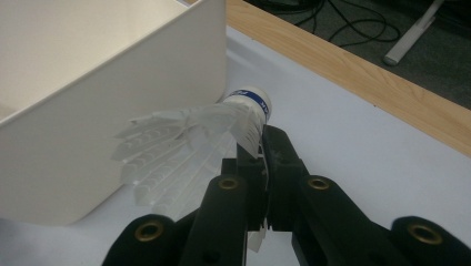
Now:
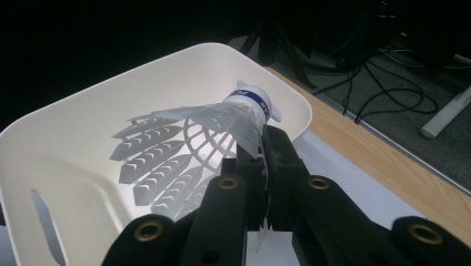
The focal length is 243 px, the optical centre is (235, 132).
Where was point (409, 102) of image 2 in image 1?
[372, 32]
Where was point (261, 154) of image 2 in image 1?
on the gripper
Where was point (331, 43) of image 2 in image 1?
out of view
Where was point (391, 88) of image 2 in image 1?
[355, 20]
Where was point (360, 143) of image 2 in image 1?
[311, 49]
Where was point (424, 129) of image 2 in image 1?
[388, 56]
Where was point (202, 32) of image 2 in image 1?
out of view
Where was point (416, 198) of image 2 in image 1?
[367, 93]
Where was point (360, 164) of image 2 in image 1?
[311, 68]
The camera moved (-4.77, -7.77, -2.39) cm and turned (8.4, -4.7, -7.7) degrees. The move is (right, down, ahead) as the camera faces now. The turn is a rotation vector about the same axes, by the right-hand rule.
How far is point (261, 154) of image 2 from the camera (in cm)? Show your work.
Same point in image 1: it moves with the camera, so can't triangulate
Depth: about 9.4 cm
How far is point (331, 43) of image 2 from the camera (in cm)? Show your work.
Same point in image 1: out of view, so can't triangulate
Depth: about 140.0 cm
